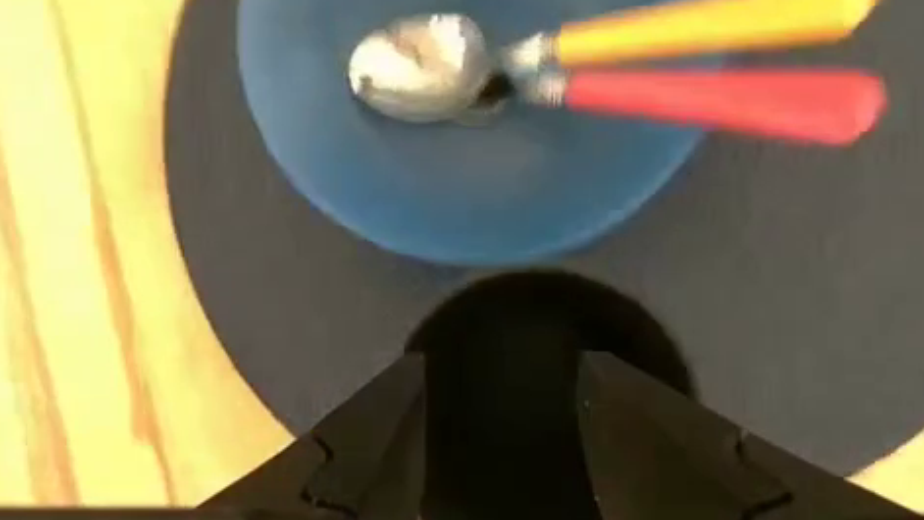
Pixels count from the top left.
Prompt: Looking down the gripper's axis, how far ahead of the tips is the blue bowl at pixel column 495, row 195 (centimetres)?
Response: 15.0 cm

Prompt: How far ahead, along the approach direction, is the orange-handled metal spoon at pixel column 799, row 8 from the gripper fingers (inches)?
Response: 4.1 in

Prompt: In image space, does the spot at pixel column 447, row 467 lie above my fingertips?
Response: No

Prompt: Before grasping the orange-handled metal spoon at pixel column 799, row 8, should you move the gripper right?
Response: Yes

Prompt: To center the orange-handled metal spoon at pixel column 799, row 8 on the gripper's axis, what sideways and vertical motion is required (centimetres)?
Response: 9.5 cm to the right and 6.2 cm up

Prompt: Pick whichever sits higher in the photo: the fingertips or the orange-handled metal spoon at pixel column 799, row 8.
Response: The orange-handled metal spoon at pixel column 799, row 8

